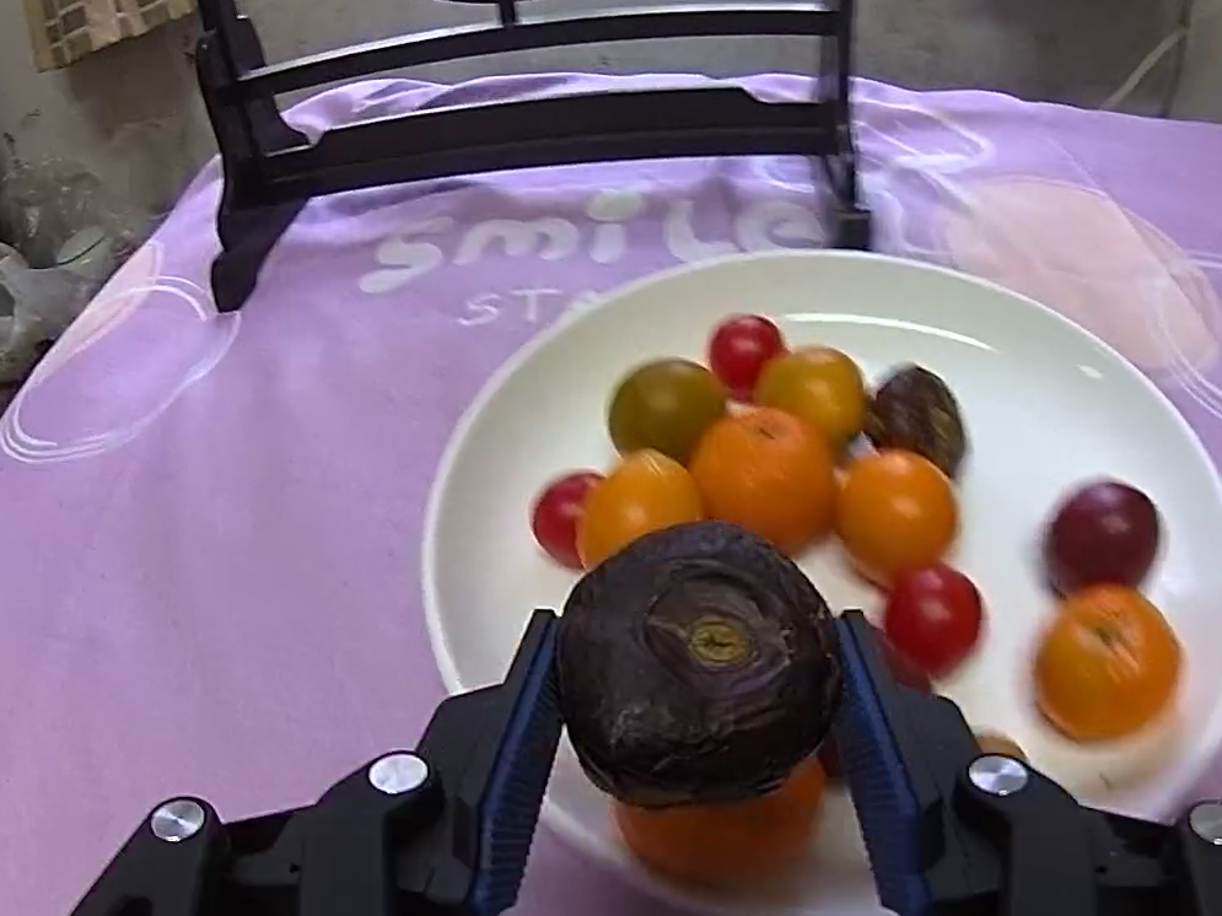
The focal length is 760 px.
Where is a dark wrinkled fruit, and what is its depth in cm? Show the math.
Pixel: (695, 648)
Opposite edges: (558, 675), (837, 651)
Span in pixels = sqrt((837 - 558)^2 + (675 - 651)^2) = 280 px
True span ≈ 4.1 cm
Distance = focal length * true span / span in pixels = 760 * 4.1 / 280 = 11.1 cm
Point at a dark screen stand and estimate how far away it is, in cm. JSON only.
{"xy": [273, 167], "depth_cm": 38.0}
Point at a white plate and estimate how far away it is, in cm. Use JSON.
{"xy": [1058, 410], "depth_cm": 26.6}
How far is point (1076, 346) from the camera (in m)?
0.265
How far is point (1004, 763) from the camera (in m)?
0.079
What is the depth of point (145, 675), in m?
0.199
